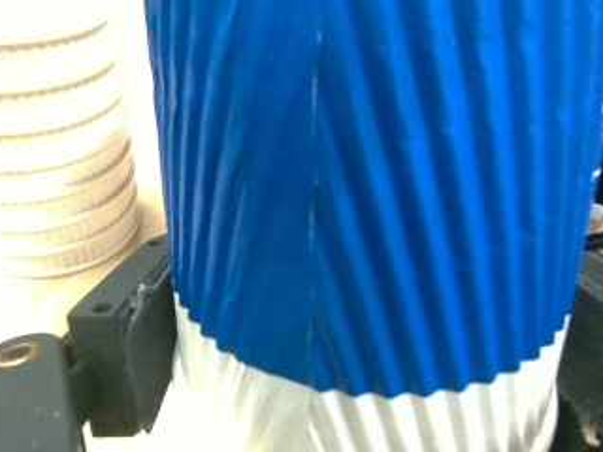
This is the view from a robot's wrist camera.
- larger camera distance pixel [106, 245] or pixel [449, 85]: pixel [106, 245]
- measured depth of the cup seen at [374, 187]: 4.2 cm
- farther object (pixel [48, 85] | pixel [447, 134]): pixel [48, 85]
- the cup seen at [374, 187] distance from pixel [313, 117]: 0.9 cm
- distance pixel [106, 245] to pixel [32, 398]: 15.7 cm
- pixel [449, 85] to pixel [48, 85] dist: 13.9 cm
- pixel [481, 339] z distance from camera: 4.9 cm
